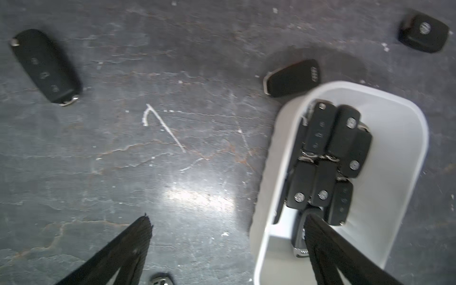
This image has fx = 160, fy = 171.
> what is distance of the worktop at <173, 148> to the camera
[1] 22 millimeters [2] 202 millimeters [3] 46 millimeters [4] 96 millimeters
2
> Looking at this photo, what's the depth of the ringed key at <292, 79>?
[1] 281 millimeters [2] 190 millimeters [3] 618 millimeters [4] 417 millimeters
2
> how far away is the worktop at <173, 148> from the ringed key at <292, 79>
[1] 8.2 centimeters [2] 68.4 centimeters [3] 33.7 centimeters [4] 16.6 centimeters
4
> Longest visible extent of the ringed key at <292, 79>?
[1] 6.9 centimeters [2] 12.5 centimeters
1
